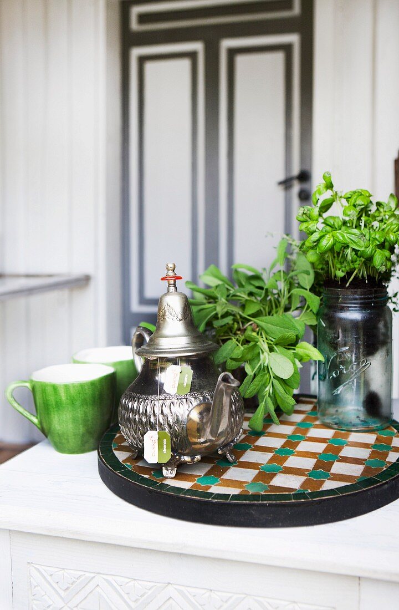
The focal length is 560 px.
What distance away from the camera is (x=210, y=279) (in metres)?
1.13

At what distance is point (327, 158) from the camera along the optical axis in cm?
226

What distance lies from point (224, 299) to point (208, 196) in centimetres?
160

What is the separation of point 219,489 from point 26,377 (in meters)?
2.02

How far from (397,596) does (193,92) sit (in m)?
2.36

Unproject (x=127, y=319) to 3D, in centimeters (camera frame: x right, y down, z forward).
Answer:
(-35, 7, 272)

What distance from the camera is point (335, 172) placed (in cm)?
223

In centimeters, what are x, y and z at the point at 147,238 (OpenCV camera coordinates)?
(-25, -32, 269)

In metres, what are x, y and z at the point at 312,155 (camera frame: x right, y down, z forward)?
(0.49, -0.65, 2.44)

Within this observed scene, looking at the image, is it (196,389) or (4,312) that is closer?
(196,389)

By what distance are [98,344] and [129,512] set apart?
72.6 inches

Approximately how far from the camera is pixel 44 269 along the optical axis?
2.53 meters

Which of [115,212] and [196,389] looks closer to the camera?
[196,389]

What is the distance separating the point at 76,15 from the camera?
2430 mm

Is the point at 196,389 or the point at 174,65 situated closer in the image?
the point at 196,389

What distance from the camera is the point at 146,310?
269 cm

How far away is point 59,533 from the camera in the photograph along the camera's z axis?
695mm

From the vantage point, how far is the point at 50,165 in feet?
8.19

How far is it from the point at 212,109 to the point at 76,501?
2.16 m

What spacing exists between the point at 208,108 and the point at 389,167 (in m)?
0.94

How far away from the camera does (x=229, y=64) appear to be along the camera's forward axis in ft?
8.29
